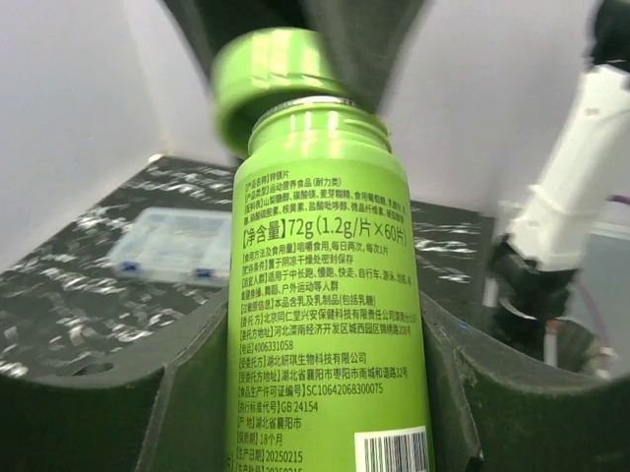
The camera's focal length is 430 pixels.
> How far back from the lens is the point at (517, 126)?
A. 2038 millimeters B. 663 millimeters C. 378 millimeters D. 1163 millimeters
B.
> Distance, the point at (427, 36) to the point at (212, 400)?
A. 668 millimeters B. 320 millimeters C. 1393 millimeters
A.
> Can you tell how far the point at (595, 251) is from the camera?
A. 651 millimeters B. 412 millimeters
A.
